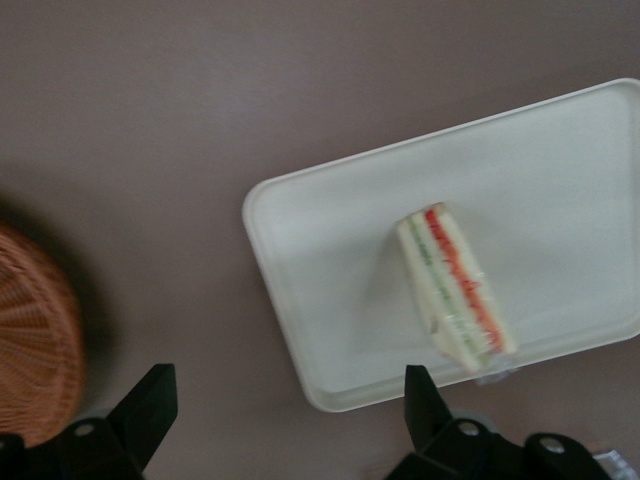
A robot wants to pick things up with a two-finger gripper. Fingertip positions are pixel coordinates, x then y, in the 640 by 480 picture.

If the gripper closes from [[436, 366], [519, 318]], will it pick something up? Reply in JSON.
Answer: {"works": true}

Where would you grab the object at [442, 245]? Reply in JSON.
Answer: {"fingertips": [[425, 339], [520, 309]]}

